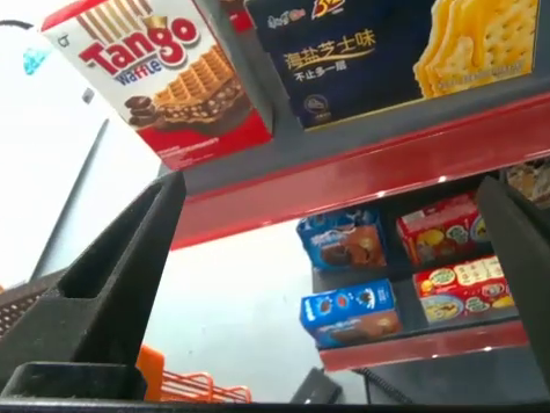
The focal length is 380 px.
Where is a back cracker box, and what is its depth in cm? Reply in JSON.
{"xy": [372, 52], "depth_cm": 23.5}
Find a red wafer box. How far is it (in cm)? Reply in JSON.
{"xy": [137, 42], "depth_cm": 23.3}
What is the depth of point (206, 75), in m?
0.253
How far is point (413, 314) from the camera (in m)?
0.557
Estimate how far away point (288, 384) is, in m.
1.082
